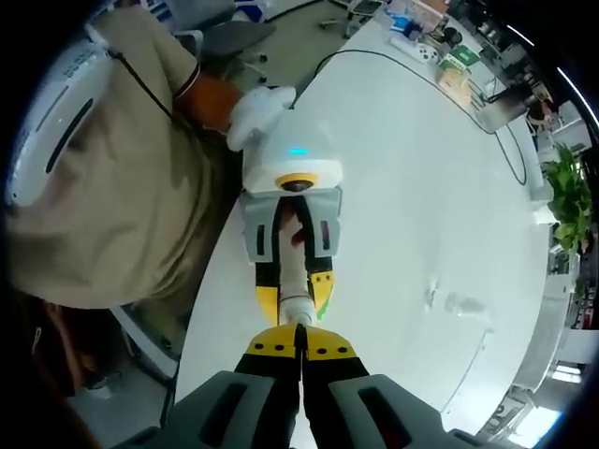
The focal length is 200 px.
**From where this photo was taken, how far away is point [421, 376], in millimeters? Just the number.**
238

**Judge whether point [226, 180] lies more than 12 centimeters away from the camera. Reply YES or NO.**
YES

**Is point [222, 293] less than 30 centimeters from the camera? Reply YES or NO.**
YES

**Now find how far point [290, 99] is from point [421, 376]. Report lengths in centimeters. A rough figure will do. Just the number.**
43

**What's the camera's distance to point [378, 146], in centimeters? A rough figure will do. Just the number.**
27

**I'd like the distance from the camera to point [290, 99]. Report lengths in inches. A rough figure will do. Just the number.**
5

